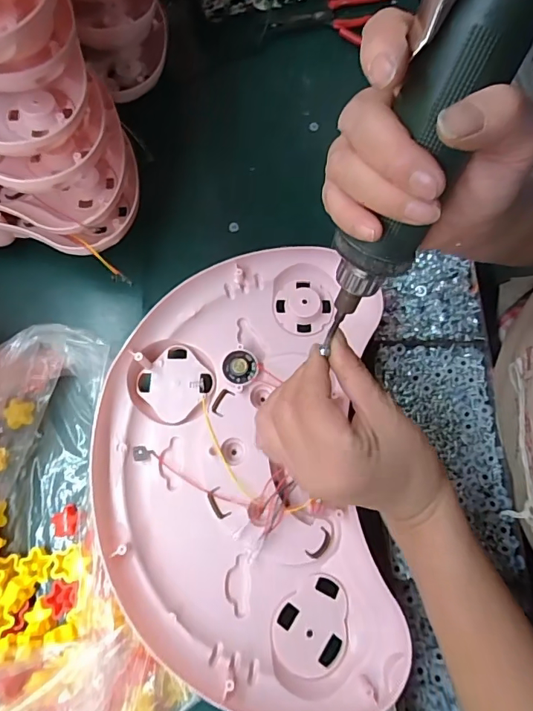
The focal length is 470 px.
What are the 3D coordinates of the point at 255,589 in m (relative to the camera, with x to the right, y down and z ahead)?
(-0.009, 0.172, 0.370)

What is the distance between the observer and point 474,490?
15.24 inches

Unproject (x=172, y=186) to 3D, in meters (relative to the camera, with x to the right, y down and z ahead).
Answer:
(-0.118, -0.216, 0.564)

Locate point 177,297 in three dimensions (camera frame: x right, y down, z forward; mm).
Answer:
(-77, -53, 398)

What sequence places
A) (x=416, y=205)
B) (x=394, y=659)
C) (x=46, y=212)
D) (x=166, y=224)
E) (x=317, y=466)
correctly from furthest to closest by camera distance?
(x=166, y=224)
(x=46, y=212)
(x=394, y=659)
(x=317, y=466)
(x=416, y=205)

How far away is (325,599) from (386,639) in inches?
1.84

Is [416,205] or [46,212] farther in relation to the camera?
[46,212]

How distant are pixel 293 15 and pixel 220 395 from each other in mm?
483

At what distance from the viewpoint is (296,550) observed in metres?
0.377

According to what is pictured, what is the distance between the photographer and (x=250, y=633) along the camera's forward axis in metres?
0.362

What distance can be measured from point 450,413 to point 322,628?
0.631ft

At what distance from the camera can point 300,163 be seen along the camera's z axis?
510 millimetres

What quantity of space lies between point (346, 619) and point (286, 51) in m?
0.590

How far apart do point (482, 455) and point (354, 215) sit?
270 millimetres

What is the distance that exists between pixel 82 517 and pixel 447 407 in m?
0.320

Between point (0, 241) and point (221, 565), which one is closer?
point (221, 565)

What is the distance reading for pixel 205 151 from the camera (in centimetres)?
55.5

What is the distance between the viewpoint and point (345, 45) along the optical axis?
0.534 m

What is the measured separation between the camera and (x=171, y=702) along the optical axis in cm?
36.9

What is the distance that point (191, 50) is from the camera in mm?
557

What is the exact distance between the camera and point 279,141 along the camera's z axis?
1.709 feet

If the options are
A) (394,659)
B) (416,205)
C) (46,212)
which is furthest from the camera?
(46,212)

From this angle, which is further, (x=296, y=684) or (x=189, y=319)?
(x=189, y=319)
